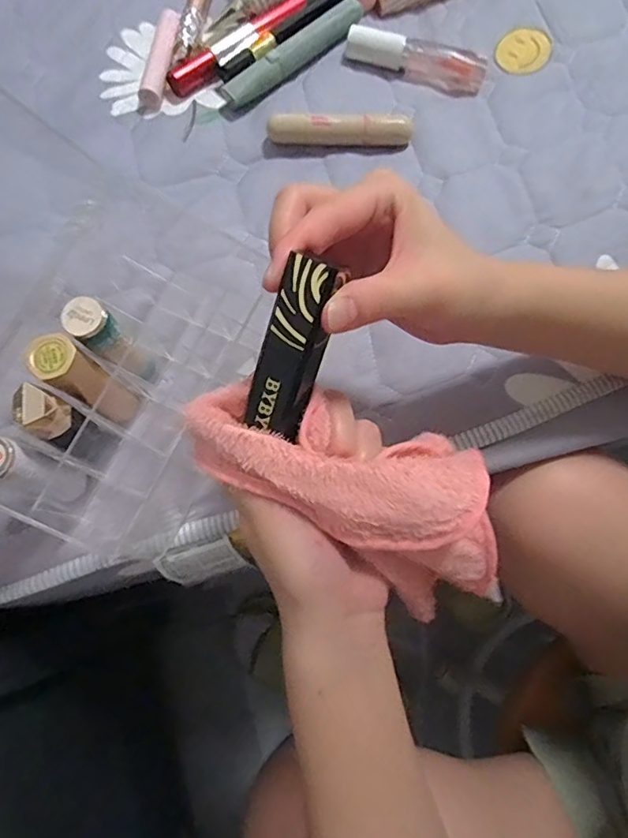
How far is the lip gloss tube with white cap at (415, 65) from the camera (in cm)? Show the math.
Opposite edges: (345, 45), (484, 77)
Real span ~ 10.8 cm
Apparent span = sqrt((484 - 345)**2 + (77 - 45)**2) = 143 px
Focal length ~ 540 px
Depth = focal length * real span / apparent span = 540 * 10.8 / 143 = 40.8 cm
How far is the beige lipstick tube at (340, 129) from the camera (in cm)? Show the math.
Opposite edges: (266, 129), (412, 131)
Real span ~ 10.6 cm
Apparent span = sqrt((412 - 266)**2 + (131 - 129)**2) = 146 px
Depth = focal length * real span / apparent span = 540 * 10.6 / 146 = 39.2 cm
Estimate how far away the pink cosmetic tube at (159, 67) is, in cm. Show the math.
Opposite edges: (171, 9), (146, 112)
Real span ~ 8.1 cm
Apparent span = sqrt((171 - 146)**2 + (112 - 9)**2) = 106 px
Depth = focal length * real span / apparent span = 540 * 8.1 / 106 = 41.3 cm
